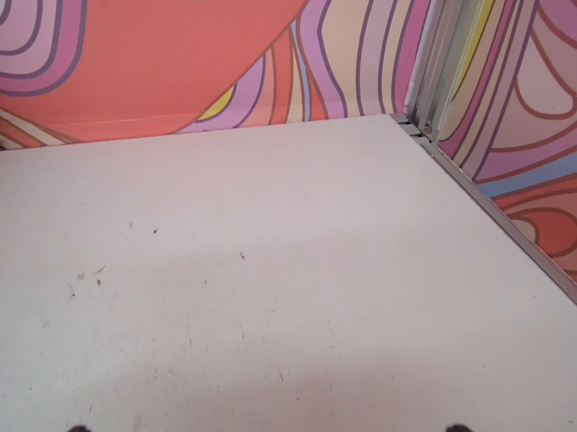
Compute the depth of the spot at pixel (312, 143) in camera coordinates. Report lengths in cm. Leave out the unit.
38.9
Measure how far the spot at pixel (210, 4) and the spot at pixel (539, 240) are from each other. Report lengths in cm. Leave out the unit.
36.3
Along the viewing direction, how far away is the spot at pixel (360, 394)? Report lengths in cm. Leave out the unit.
18.9
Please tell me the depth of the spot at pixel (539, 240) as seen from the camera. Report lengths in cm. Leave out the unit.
32.0
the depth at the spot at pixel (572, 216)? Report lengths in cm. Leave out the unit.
28.9
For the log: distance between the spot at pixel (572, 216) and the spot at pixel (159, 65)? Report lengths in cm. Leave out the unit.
39.2
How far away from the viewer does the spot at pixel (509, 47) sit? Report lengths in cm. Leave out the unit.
35.2
